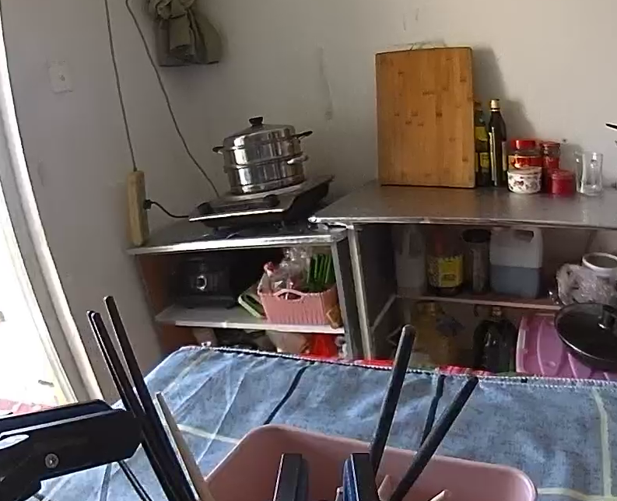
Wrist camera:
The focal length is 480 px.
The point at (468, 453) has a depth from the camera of 37 centimetres.
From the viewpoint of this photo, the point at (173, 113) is 162 centimetres away.
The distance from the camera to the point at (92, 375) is 135 centimetres.
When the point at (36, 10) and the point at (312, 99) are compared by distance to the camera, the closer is the point at (36, 10).
